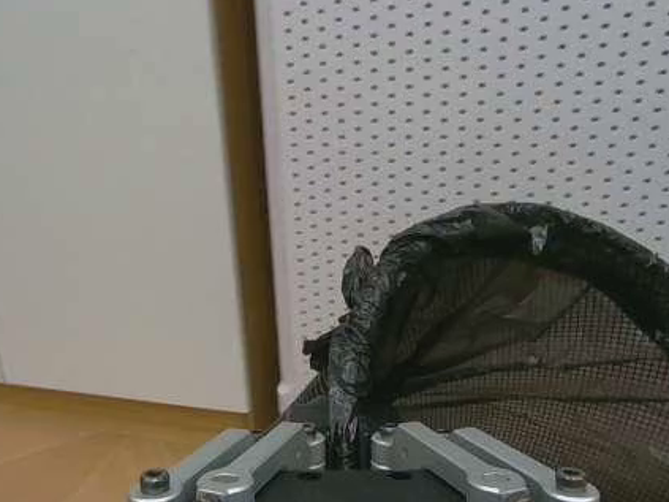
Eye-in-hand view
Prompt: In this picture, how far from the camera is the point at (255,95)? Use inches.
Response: 26.7

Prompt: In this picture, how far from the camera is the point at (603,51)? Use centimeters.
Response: 54.4

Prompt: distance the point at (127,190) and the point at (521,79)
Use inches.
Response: 17.5

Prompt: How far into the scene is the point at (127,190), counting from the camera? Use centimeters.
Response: 72.1

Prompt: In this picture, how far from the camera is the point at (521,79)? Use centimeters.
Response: 56.6

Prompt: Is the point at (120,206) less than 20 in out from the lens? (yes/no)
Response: no

